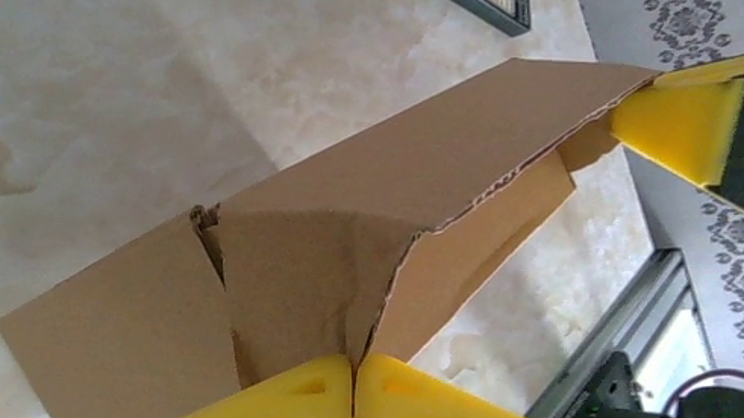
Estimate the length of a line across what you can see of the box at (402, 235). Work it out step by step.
True span ≈ 22.8 cm
Edge pixels: (43, 404), (611, 138)
Span in pixels = sqrt((611 - 43)^2 + (404 - 138)^2) = 627 px
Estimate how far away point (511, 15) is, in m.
0.487
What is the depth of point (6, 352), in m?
0.223
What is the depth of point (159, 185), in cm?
27.6
